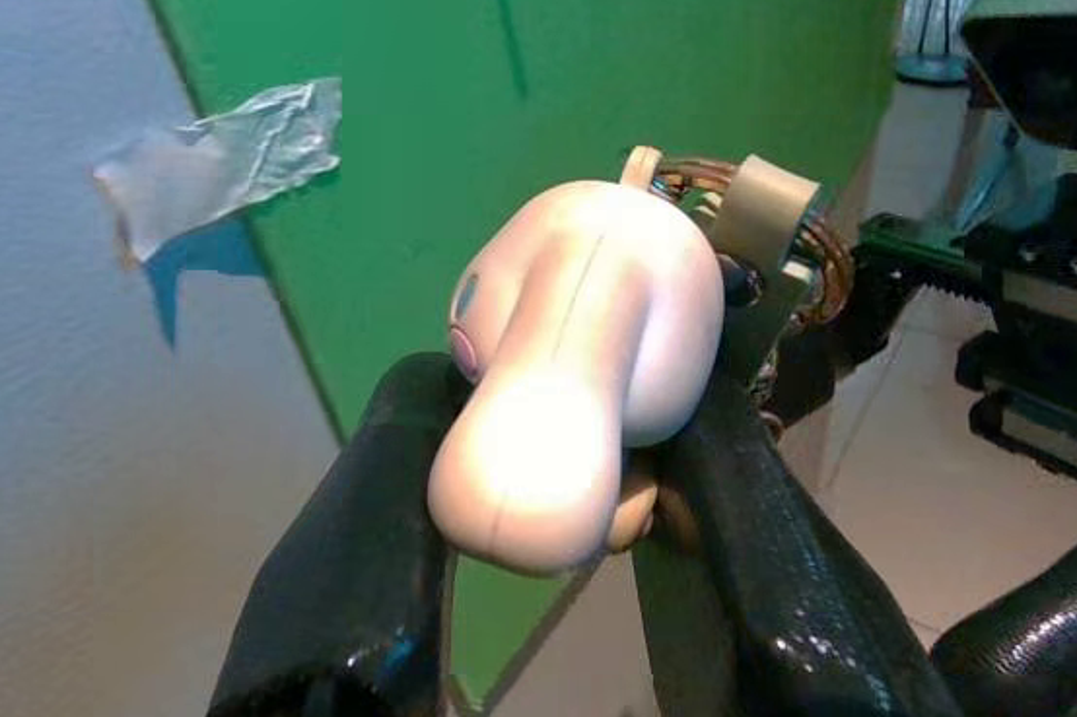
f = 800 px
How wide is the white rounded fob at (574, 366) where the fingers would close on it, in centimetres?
2.5 cm
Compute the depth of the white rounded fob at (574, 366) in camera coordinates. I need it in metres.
0.068 m
